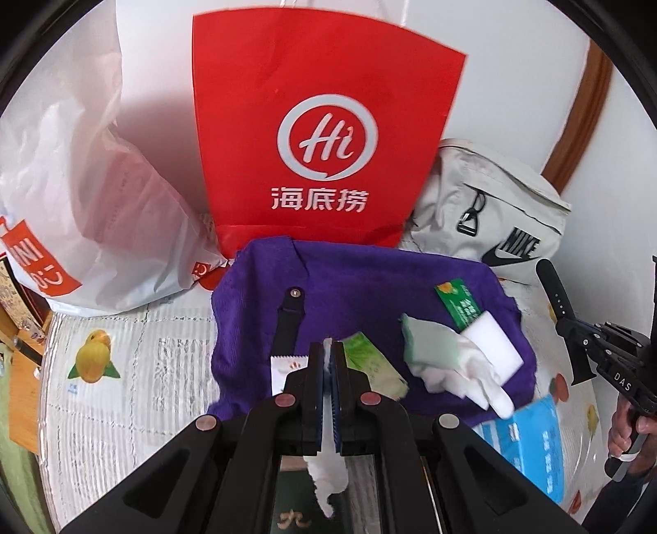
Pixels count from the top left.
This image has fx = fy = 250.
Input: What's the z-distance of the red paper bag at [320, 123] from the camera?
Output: I'd say 17.5cm.
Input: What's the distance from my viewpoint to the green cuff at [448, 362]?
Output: Around 21.6cm.
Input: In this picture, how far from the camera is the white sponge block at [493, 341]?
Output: 22.9cm or so.
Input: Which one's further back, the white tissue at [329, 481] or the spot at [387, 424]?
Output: The white tissue at [329, 481] sits farther back.
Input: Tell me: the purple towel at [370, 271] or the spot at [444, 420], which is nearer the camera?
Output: Pretty sure it's the spot at [444, 420].
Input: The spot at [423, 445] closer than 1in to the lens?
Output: no
